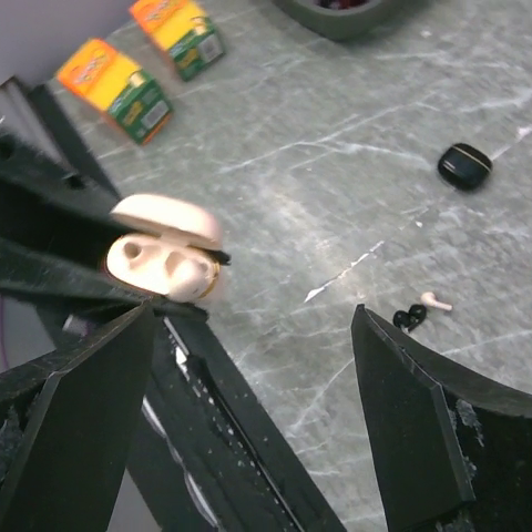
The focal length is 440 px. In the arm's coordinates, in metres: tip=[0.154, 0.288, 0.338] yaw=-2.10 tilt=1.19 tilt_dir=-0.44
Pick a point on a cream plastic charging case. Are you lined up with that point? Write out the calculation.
Cream plastic charging case: at (163, 259)
Going straight down, the gripper lands at: (326, 374)
Offset right in the image ≈ -0.050 m
Offset up in the image ≈ 0.034 m
Image right, in the arm's axes = (cos(yaw), sin(yaw)) = (cos(-2.10), sin(-2.10)) = (-0.505, -0.863)
Image up, in the arm's axes = (-sin(yaw), cos(yaw)) = (0.863, -0.505)
Move = offset right × image right + offset up × image up = -0.050 × (-0.505, -0.863) + 0.034 × (0.863, -0.505) = (0.055, 0.026) m
Goal = tip + move = (0.154, 0.288) + (0.055, 0.026) = (0.209, 0.314) m
Length of the move = √(0.055² + 0.026²) = 0.061 m
Lined up (within 0.02 m)? 0.061 ≥ 0.02, so no
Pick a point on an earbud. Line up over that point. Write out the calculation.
Earbud: at (429, 299)
Going straight down, the gripper lands at: (326, 374)
Offset right in the image ≈ 0.108 m
Offset up in the image ≈ 0.073 m
Image right, in the arm's axes = (cos(yaw), sin(yaw)) = (cos(-2.10), sin(-2.10)) = (-0.505, -0.863)
Image up, in the arm's axes = (-sin(yaw), cos(yaw)) = (0.863, -0.505)
Move = offset right × image right + offset up × image up = 0.108 × (-0.505, -0.863) + 0.073 × (0.863, -0.505) = (0.008, -0.130) m
Goal = tip + move = (0.154, 0.288) + (0.008, -0.130) = (0.162, 0.158) m
Length of the move = √(0.008² + (-0.130)²) = 0.130 m
Lined up already (within 0.02 m)? 0.130 ≥ 0.02, so no
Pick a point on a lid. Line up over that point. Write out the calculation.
Lid: at (149, 213)
Going straight down, the gripper lands at: (326, 374)
Offset right in the image ≈ -0.050 m
Offset up in the image ≈ 0.050 m
Image right, in the arm's axes = (cos(yaw), sin(yaw)) = (cos(-2.10), sin(-2.10)) = (-0.505, -0.863)
Image up, in the arm's axes = (-sin(yaw), cos(yaw)) = (0.863, -0.505)
Move = offset right × image right + offset up × image up = -0.050 × (-0.505, -0.863) + 0.050 × (0.863, -0.505) = (0.068, 0.018) m
Goal = tip + move = (0.154, 0.288) + (0.068, 0.018) = (0.222, 0.306) m
Length of the move = √(0.068² + 0.018²) = 0.070 m
Lined up already (within 0.02 m)? 0.070 ≥ 0.02, so no
